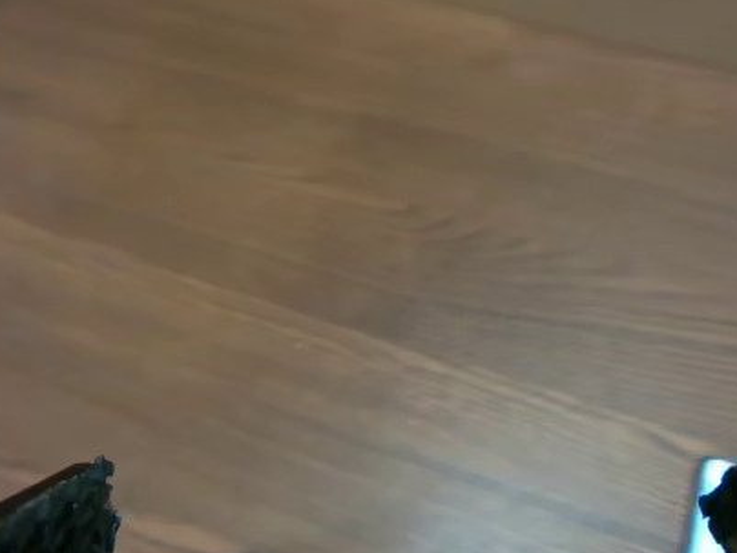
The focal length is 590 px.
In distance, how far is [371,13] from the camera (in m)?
0.609

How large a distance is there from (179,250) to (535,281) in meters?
0.282

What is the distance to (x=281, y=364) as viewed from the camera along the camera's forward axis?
1.412 feet

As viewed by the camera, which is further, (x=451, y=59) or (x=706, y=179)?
(x=451, y=59)

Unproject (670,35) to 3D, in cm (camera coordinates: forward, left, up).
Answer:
(55.7, -29.0, 23.1)

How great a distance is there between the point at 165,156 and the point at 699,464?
484 mm

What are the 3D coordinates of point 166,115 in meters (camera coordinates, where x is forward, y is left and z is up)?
(0.549, 0.182, 0.145)

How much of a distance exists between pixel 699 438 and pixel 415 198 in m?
0.280

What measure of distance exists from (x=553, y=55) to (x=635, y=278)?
250 mm

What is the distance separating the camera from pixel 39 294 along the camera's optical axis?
0.464 m

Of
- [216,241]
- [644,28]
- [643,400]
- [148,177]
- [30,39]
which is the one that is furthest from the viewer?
[30,39]

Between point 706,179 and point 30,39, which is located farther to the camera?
point 30,39

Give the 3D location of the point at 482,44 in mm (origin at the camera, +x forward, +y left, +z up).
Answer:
(585, -113, 229)

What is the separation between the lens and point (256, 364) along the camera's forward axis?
1.415ft

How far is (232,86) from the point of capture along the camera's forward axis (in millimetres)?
565

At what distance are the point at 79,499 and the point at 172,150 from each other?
1.579ft

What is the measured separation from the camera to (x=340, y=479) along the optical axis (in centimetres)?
39.1

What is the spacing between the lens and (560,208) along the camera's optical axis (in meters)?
0.489

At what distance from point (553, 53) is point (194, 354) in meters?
0.436

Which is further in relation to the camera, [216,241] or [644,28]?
[644,28]

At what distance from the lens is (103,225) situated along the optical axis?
49.3cm

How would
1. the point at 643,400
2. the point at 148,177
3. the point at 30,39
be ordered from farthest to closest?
the point at 30,39, the point at 148,177, the point at 643,400

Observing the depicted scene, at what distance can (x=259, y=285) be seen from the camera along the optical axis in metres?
0.462
